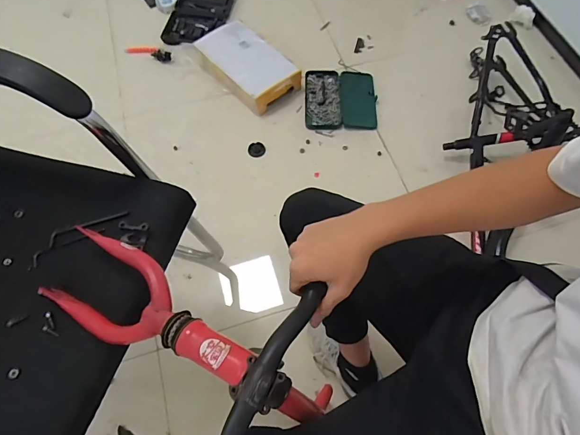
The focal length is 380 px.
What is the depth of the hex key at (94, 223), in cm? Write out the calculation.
Opposite edges: (48, 244), (129, 211)
Physical span ≈ 13.7 cm
Apparent span = √((129 - 48)² + (244 - 211)²) = 87 px
Distance = focal length × physical span / apparent span = 380 × 13.7 / 87 = 59.8 cm
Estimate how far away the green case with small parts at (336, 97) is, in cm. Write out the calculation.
Opposite edges: (304, 100), (376, 100)
Physical span ≈ 25.0 cm
Apparent span = 376 - 304 = 72 px
Distance = focal length × physical span / apparent span = 380 × 25.0 / 72 = 131.9 cm
